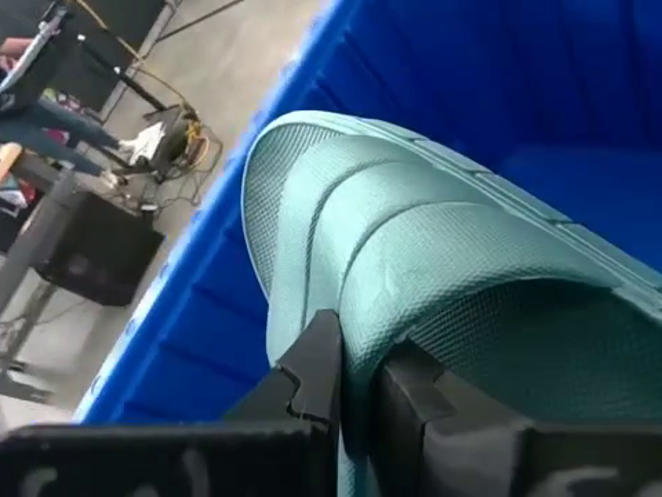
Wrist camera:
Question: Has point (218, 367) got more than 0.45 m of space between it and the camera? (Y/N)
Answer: N

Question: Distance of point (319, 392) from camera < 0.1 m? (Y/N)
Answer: Y

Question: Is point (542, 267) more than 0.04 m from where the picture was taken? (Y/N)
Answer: Y

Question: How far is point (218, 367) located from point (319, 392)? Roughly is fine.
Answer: Approximately 0.2 m.

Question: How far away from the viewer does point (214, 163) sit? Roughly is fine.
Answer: Approximately 2.6 m.

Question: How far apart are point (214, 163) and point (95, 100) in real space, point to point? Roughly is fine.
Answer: approx 2.2 m

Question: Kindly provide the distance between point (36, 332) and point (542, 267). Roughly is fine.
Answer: Estimated: 3.7 m.

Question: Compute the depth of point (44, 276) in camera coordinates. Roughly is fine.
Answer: About 2.2 m.

